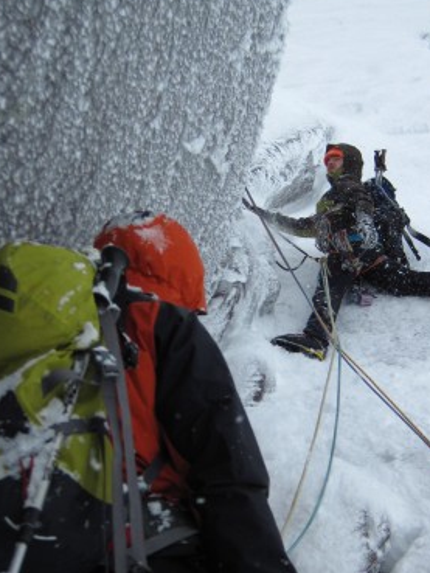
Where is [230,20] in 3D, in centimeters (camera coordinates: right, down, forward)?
(7, -115, 259)

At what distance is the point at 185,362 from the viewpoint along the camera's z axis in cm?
141

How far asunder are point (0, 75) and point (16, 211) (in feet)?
1.22

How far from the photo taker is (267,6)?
283 cm

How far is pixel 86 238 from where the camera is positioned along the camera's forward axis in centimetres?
211

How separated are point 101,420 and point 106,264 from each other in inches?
17.2

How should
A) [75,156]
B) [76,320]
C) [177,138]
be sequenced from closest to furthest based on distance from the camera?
1. [76,320]
2. [75,156]
3. [177,138]

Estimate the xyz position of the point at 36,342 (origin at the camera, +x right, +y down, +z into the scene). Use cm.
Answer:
(-37, 12, 118)

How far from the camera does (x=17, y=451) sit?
1091 mm

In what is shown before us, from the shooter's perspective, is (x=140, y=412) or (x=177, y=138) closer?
(x=140, y=412)

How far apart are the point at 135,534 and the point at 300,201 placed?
7.29 m

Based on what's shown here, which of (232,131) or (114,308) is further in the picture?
(232,131)

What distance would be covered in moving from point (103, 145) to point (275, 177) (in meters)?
5.13

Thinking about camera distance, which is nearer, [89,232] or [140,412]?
[140,412]

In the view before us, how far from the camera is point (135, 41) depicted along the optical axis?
201 cm

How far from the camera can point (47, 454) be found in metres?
1.11

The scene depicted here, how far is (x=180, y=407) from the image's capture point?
1.37 meters

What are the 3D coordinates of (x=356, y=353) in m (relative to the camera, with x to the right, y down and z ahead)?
(1.15, 0.54, 4.46)

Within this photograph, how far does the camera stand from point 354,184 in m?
5.39

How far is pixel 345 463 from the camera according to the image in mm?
2934

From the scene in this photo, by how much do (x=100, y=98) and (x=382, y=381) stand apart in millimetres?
2895

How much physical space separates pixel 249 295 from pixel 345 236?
3.60 ft

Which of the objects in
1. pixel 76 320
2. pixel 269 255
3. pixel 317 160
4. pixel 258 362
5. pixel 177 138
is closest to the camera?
pixel 76 320
